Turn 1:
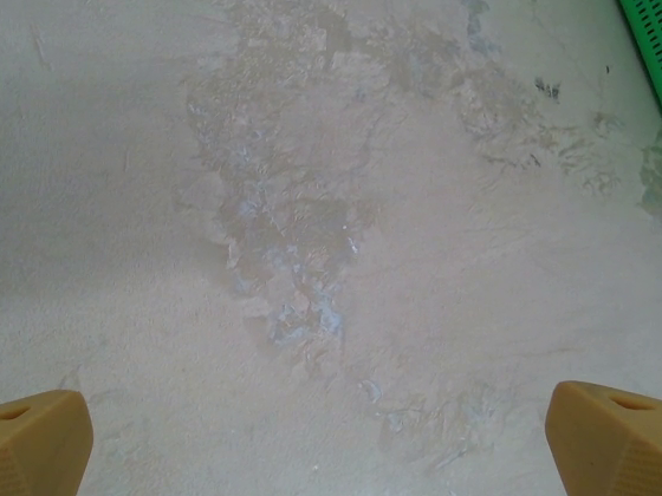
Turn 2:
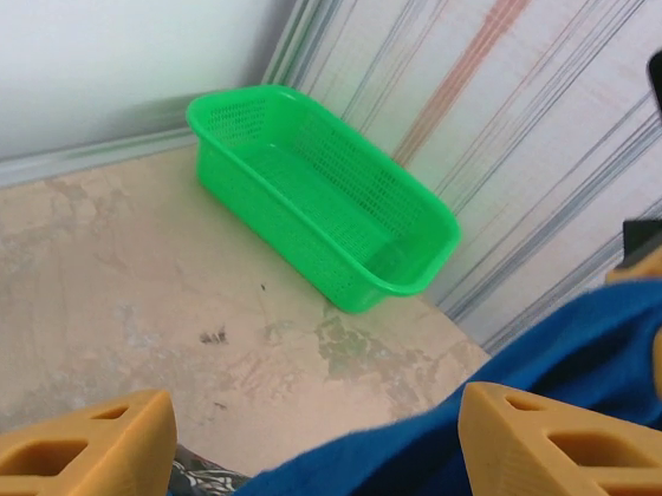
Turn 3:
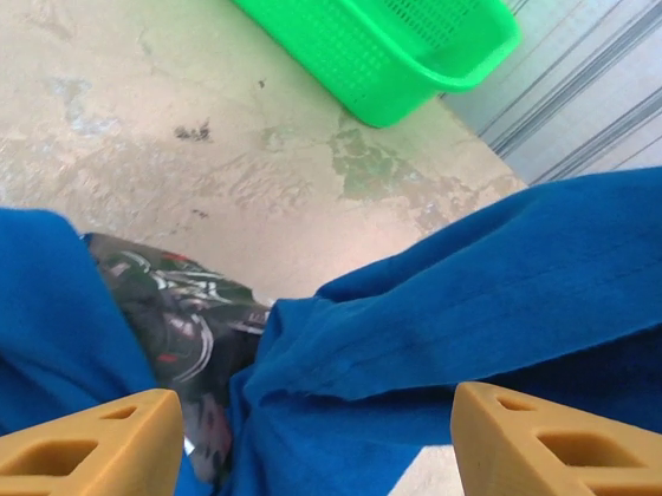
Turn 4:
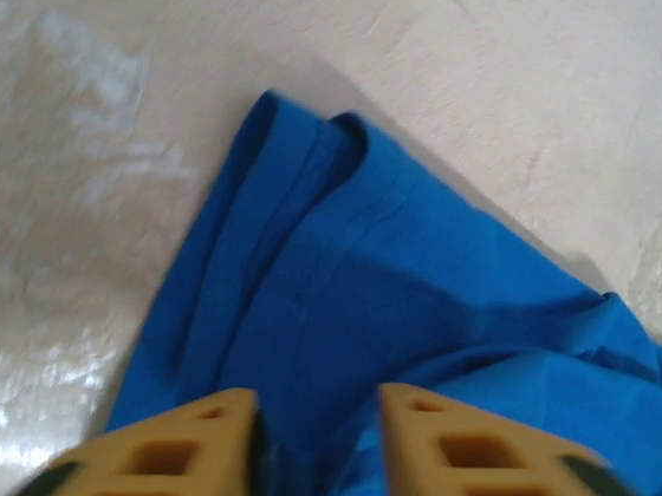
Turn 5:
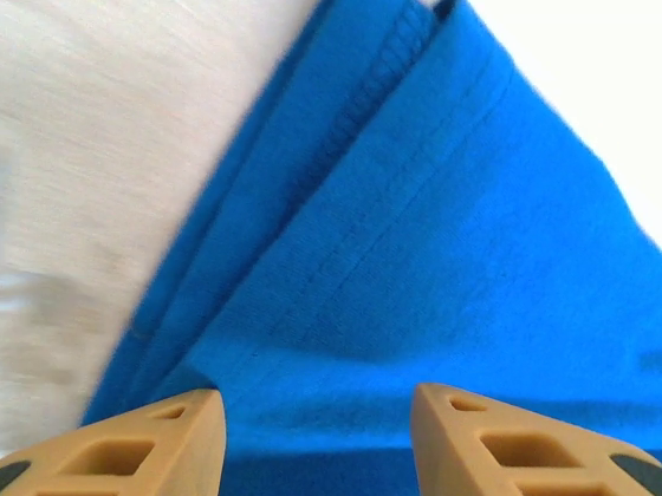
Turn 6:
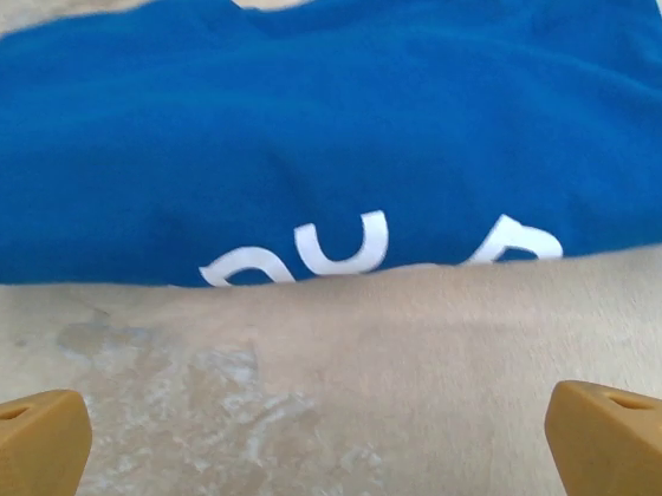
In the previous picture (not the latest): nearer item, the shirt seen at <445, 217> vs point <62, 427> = point <62, 427>
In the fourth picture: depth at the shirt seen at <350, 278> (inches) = 5.2
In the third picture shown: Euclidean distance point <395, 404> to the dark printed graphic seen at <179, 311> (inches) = 4.5
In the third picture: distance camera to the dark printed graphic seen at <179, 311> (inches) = 8.1
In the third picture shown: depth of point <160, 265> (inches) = 9.1
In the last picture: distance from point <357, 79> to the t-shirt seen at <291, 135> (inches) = 1.2
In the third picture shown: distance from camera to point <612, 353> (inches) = 4.2
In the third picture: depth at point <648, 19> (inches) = 18.7
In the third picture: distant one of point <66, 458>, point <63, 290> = point <63, 290>
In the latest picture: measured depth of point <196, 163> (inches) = 5.4
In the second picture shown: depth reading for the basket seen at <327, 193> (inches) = 29.5
